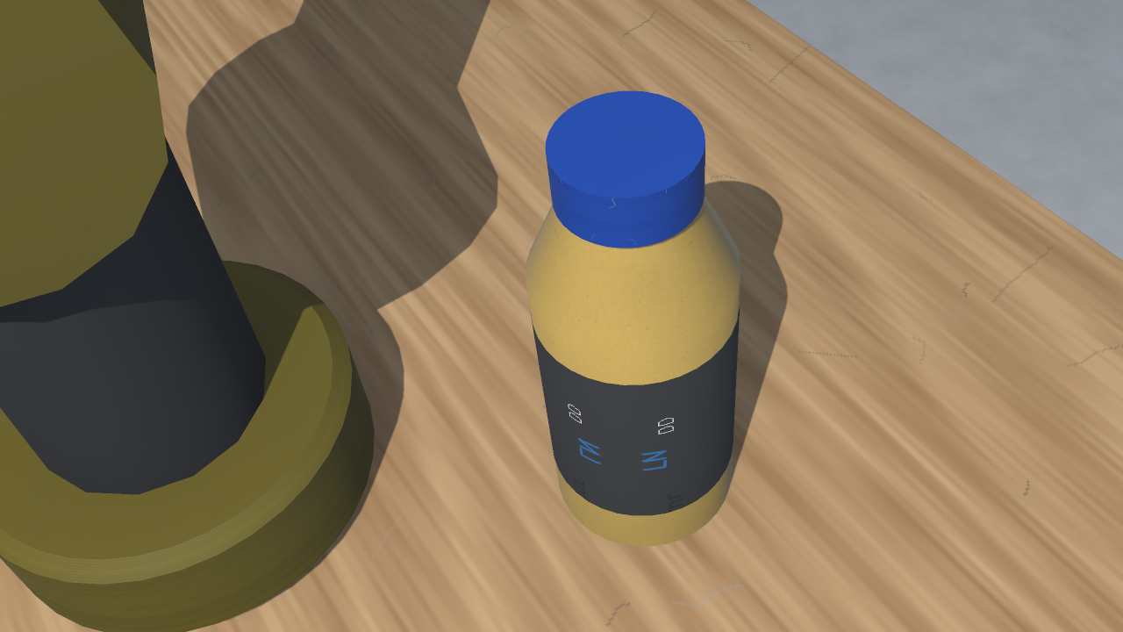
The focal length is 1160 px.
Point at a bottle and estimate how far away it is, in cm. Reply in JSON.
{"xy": [635, 319], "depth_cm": 22.6}
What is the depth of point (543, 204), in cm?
37.1
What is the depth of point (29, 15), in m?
0.167
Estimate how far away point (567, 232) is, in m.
0.225
